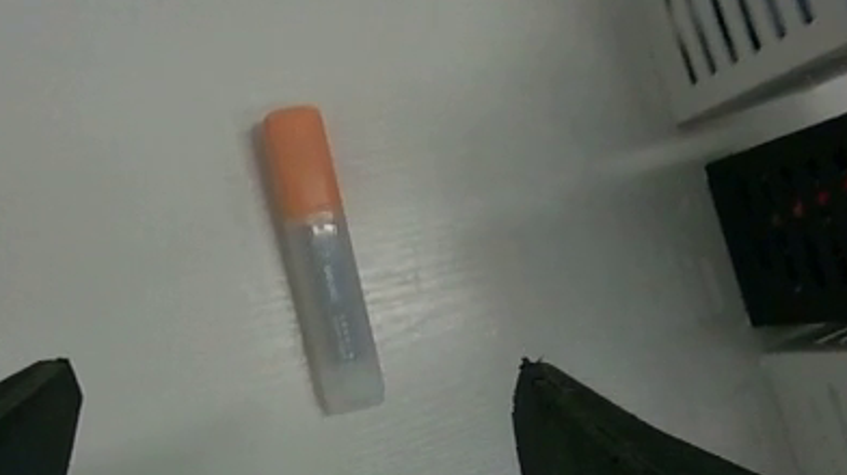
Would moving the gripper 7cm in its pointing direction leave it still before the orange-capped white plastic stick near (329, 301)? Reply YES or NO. YES
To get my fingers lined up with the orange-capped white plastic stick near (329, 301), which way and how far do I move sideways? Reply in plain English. Estimate: 0.9cm to the right.
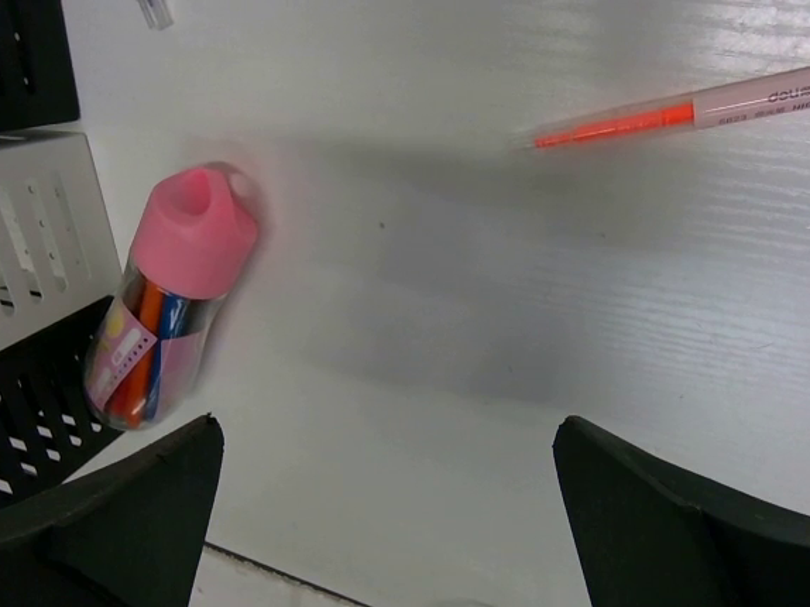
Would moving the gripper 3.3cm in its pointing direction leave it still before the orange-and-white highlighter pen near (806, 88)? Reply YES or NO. YES
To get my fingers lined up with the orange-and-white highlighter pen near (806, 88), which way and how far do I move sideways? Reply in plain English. Estimate: 11.2cm to the right.
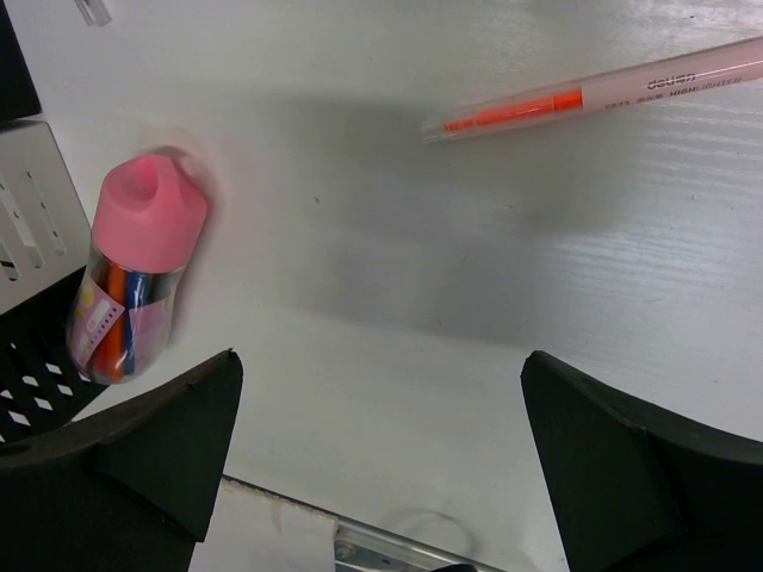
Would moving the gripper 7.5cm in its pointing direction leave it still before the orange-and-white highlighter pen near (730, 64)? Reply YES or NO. NO
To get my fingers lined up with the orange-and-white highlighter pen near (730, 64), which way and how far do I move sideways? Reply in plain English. Estimate: 9.8cm to the right.
